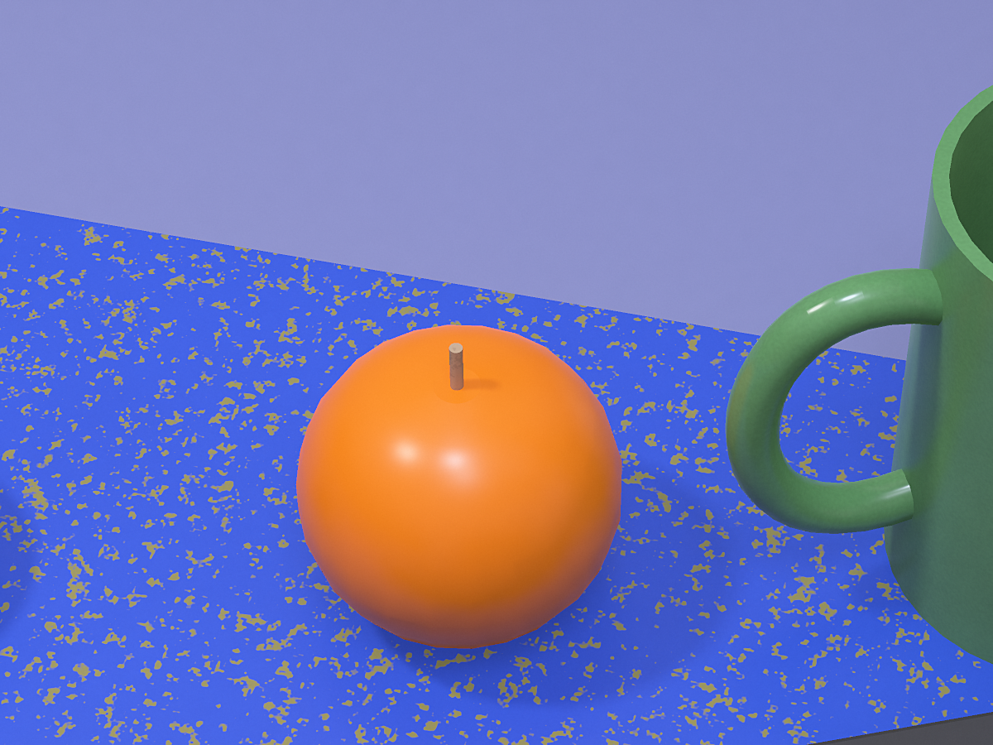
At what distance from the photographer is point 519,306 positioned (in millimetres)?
640

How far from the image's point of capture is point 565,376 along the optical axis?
55.9 cm

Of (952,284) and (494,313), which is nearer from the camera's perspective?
(952,284)

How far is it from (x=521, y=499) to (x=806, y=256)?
0.442 feet

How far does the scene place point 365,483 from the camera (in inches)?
21.40

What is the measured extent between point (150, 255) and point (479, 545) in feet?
0.474

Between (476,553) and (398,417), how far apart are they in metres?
0.029

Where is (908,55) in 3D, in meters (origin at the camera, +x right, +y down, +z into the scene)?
(0.096, -0.074, 0.693)

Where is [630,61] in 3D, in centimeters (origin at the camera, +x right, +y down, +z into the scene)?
(3.1, -7.2, 69.3)

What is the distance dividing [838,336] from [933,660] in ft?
0.272

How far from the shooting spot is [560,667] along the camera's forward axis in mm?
575

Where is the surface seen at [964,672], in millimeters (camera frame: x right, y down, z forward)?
(90, 58, 574)

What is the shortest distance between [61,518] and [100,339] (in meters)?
0.049

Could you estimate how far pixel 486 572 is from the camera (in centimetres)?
54.2

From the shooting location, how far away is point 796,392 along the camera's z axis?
623 millimetres

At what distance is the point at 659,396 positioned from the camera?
622 millimetres

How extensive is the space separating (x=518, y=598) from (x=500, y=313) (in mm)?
106

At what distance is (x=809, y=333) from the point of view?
0.526 m

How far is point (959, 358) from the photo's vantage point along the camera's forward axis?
1.733ft

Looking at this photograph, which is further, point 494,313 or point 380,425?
point 494,313

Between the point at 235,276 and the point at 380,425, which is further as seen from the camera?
the point at 235,276
